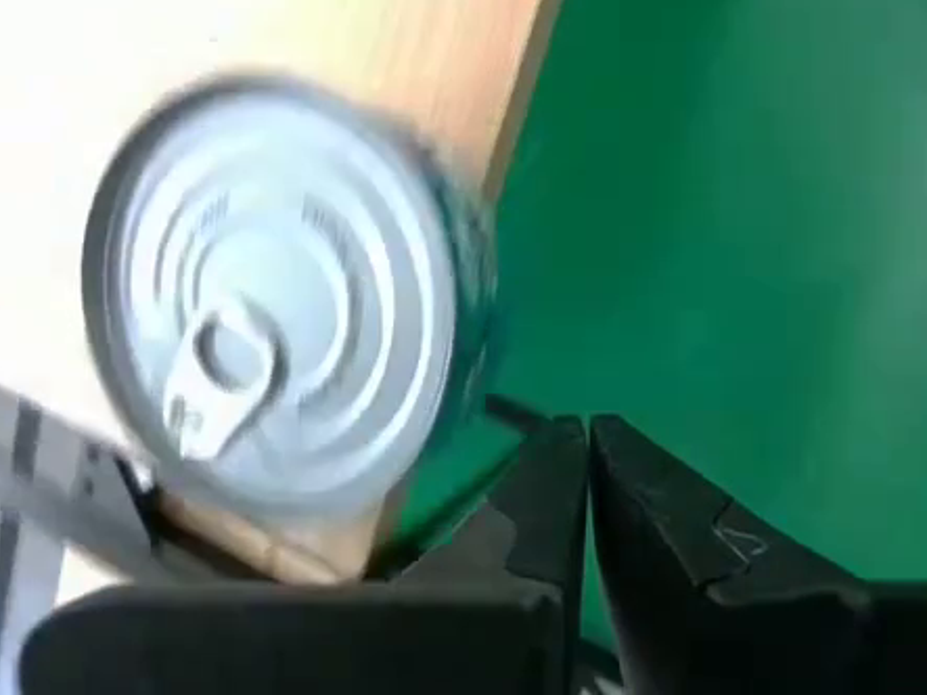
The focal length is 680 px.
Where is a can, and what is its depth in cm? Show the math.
Location: (289, 248)
Opposite edges: (288, 80), (288, 516)
Span in pixels = 516 − 80 = 436 px
Real span ≈ 8.2 cm
Depth = focal length × real span / span in pixels = 680 × 8.2 / 436 = 12.8 cm
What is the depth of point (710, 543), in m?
0.06
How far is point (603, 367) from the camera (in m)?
0.29
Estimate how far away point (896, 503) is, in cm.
26.0
